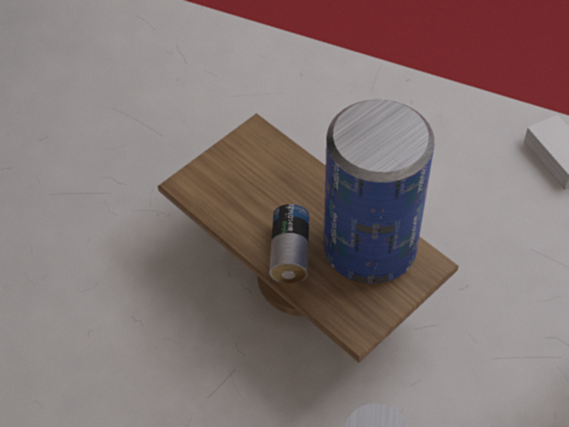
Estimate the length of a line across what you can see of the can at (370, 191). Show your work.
True size ≈ 6.4 cm
Edges: (325, 189), (426, 194)
Size in the image = √((426 - 325)² + (194 - 189)²) = 101 px
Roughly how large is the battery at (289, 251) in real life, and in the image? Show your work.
True size ≈ 5.5 cm
Edges: (287, 283), (292, 205)
Size in the image = √((292 - 287)² + (283 - 205)²) = 78 px
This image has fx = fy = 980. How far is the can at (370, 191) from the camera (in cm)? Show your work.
Depth = focal length · true size / size in the image = 980 · 6.4 / 101 = 62.1 cm
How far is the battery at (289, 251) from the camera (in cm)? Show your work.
Depth = focal length · true size / size in the image = 980 · 5.5 / 78 = 69.1 cm
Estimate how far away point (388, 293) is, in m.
0.67
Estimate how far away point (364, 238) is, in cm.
62.7
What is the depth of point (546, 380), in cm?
70.8
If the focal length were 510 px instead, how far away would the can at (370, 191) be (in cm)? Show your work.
Depth = focal length · true size / size in the image = 510 · 6.4 / 101 = 32.3 cm
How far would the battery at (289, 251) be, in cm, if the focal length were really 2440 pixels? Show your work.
Depth = focal length · true size / size in the image = 2440 · 5.5 / 78 = 172.1 cm
